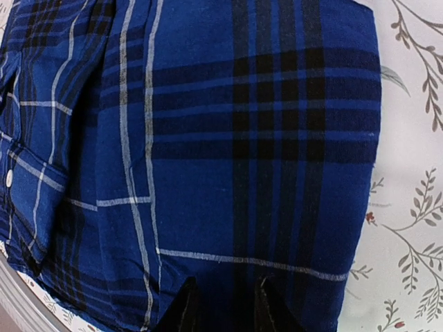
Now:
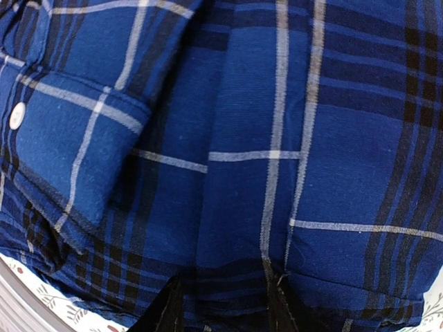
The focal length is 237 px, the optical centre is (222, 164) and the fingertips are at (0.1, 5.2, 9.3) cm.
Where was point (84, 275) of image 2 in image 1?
[56, 282]
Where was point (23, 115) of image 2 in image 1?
[12, 178]
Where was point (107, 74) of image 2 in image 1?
[45, 153]
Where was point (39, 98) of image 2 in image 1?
[18, 168]
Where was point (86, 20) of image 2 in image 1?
[37, 111]
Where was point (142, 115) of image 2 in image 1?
[62, 179]
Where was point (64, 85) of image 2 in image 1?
[28, 160]
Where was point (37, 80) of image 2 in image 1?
[17, 154]
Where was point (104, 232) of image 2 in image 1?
[61, 253]
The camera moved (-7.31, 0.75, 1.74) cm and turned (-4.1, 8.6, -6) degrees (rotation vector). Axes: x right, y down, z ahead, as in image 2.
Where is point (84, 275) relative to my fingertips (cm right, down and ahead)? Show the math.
In image 1: (56, 282)
Lens distortion: too large to triangulate
Depth ~ 9.2 cm
Right of the camera ~ -6.7 cm
Down from the camera ~ 5.4 cm
From the fingertips = (right, down, depth) - fingertips = (-6.7, 5.4, 9.2) - (0.1, 5.2, 9.3) = (-6.8, 0.2, -0.1) cm
Would closing now pinch that exact spot? no
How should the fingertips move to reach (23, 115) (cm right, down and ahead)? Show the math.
In image 1: (12, 178)
Lens distortion: too large to triangulate
Depth ~ 7.5 cm
Right of the camera ~ -8.5 cm
Down from the camera ~ -2.2 cm
From the fingertips = (right, down, depth) - fingertips = (-8.5, -2.2, 7.5) - (0.1, 5.2, 9.3) = (-8.6, -7.4, -1.8) cm
Would closing now pinch that exact spot? no
